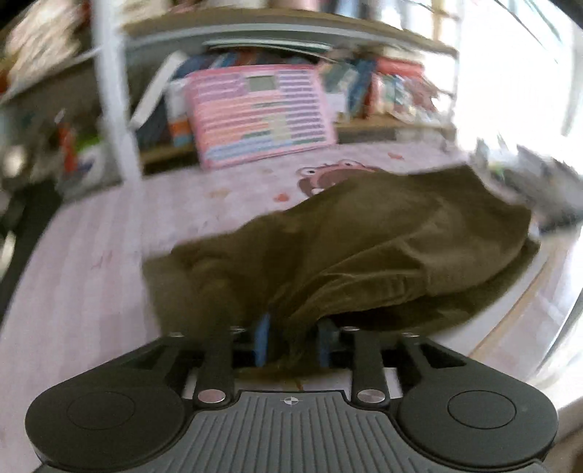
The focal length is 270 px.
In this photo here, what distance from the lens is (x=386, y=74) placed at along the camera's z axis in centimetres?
65.7

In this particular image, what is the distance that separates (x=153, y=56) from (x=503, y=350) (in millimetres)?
918

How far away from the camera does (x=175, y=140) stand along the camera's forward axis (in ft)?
1.611

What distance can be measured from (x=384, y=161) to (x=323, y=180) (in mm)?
183

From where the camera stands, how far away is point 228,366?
73mm

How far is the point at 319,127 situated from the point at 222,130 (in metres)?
0.219

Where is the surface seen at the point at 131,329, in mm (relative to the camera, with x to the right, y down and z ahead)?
(-150, 74, 216)

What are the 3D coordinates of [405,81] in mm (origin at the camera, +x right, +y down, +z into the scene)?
(345, -519, 663)

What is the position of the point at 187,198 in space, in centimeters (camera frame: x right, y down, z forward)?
(-16.8, -8.3, 40.8)

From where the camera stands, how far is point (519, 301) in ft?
0.765

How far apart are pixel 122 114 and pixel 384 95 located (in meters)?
0.731

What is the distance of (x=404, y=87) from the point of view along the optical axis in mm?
655

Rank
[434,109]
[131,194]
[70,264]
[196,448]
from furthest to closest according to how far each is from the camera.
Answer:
[434,109] > [131,194] > [70,264] > [196,448]

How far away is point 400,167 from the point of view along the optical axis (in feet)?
1.704

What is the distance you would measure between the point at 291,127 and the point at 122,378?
0.572 m

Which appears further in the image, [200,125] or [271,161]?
[271,161]

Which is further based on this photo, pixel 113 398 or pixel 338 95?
pixel 338 95

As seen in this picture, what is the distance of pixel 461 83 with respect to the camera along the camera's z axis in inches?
24.73

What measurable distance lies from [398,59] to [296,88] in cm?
38.2

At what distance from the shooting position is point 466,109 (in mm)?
676

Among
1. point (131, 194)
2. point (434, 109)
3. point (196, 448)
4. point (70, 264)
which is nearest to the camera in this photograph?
point (196, 448)

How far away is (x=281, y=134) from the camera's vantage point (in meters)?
0.535

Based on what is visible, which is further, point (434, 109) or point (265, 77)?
point (434, 109)
